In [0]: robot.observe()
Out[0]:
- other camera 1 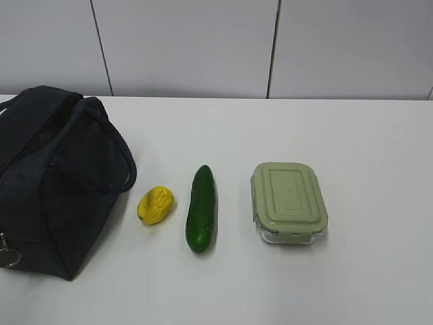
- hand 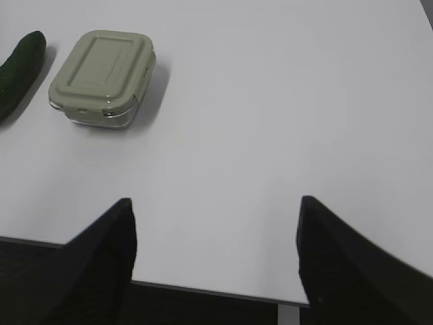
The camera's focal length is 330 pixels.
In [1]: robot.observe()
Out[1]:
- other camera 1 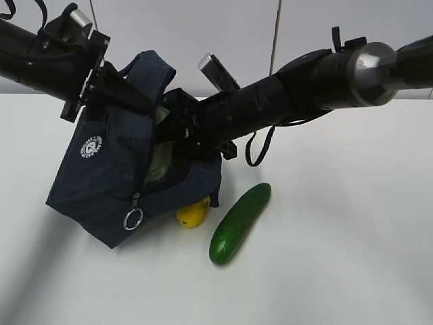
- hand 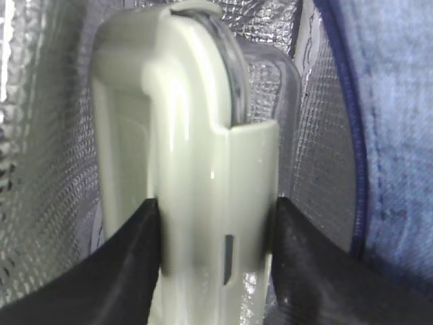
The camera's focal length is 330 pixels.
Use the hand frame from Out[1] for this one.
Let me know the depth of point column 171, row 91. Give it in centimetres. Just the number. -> 9.2
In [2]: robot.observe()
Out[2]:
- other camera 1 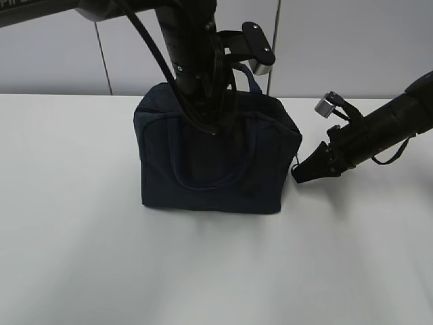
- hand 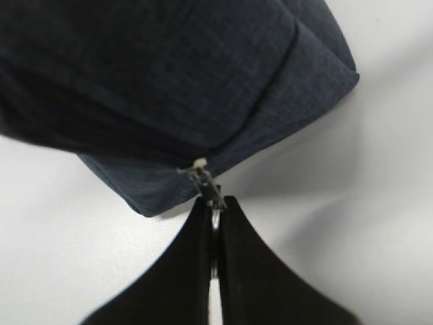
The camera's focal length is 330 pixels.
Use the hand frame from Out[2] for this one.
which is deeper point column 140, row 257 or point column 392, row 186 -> point column 140, row 257
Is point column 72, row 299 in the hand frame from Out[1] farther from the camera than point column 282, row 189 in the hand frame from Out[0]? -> nope
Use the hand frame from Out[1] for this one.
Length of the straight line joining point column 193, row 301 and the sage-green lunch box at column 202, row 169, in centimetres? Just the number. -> 4.4
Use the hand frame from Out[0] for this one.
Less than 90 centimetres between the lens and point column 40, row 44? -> yep
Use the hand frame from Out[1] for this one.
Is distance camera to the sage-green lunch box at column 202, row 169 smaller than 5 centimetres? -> nope
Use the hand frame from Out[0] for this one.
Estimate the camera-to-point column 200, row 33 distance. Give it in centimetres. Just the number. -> 54.4
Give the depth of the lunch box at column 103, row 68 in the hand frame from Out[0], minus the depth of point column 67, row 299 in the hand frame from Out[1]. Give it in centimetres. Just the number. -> 33.6
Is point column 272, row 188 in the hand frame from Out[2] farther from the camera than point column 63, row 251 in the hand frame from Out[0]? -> yep
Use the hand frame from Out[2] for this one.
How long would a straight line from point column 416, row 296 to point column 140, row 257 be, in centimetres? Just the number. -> 13.4
